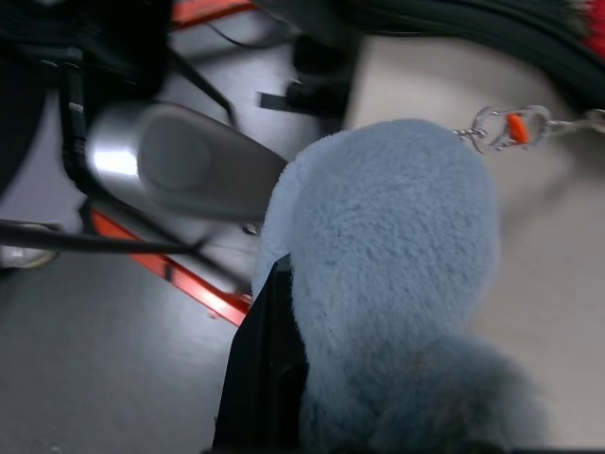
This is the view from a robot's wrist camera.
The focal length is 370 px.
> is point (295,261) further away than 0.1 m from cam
Nope
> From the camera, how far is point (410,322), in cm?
6.2
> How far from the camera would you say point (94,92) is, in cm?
27.0
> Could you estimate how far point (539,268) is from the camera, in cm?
16.4
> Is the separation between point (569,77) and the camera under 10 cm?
Nope
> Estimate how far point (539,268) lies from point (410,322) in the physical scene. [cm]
13.5
